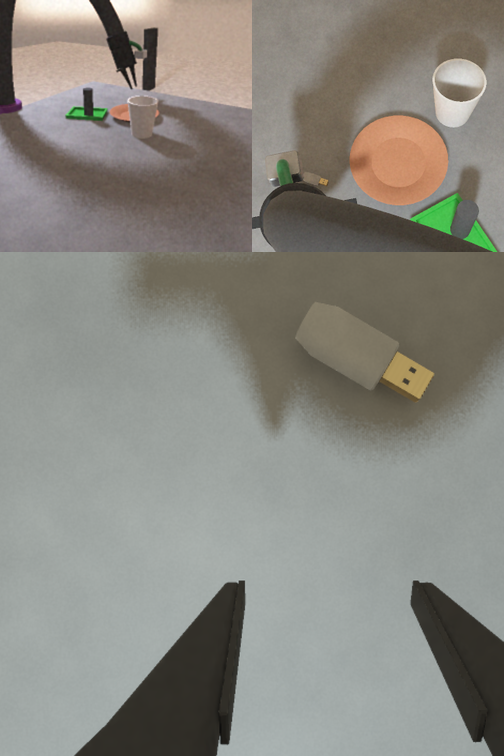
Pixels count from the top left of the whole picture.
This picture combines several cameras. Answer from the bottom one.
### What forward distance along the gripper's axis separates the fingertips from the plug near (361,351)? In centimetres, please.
5.2

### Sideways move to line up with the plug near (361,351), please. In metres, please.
right: 0.012

